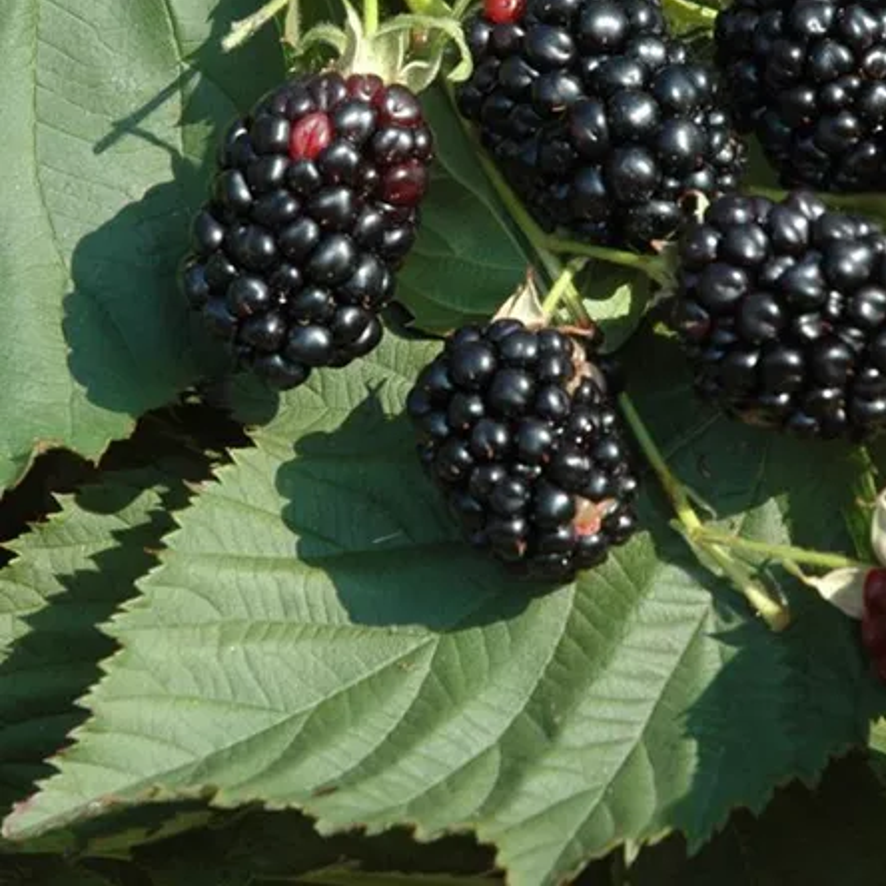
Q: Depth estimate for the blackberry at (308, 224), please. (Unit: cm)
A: around 26.7 centimetres
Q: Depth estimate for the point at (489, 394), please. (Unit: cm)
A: around 26.9 centimetres
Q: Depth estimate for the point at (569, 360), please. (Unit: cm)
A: around 27.2 centimetres
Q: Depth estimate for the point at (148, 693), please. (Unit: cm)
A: around 27.1 centimetres
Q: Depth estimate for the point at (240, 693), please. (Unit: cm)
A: around 27.2 centimetres
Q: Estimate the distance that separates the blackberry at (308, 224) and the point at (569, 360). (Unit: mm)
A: around 26 millimetres
